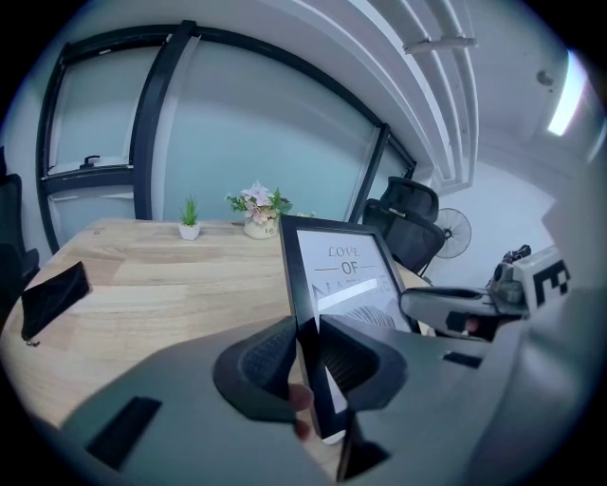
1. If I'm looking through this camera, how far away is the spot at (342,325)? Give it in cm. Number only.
8.6
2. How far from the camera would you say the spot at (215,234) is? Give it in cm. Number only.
43.9
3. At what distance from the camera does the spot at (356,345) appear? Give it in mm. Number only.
63
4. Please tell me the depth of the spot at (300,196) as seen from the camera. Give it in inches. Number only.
42.1
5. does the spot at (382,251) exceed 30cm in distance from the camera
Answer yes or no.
no
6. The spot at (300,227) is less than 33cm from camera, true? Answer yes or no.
yes
